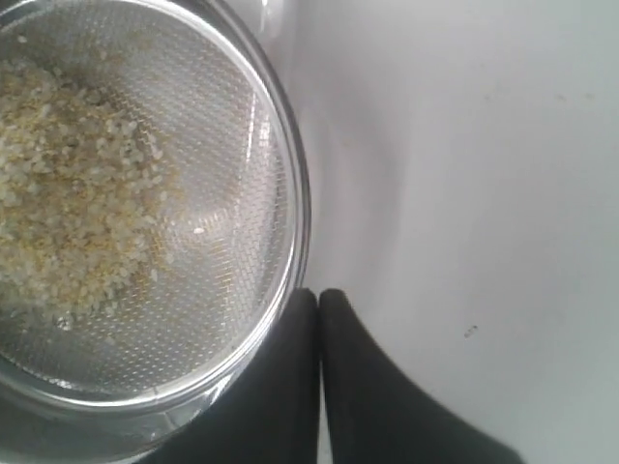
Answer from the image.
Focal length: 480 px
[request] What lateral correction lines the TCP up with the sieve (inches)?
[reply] 2.1 inches to the left
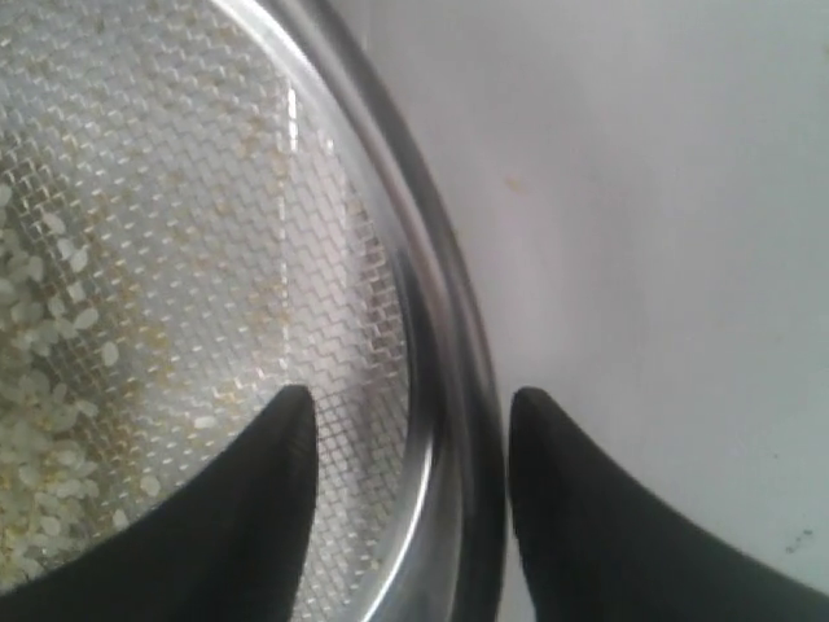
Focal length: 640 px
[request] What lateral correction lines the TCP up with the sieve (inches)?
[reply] 1.3 inches to the left
